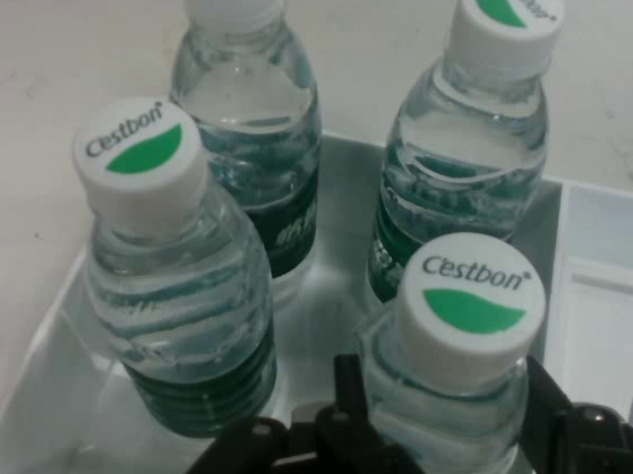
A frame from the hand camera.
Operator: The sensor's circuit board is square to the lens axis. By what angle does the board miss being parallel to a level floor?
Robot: 34 degrees
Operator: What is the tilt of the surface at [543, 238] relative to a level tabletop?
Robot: 85 degrees
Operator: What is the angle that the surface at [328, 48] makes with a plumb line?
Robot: 90 degrees
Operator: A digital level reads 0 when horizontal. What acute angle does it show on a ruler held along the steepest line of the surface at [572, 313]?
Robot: 4 degrees
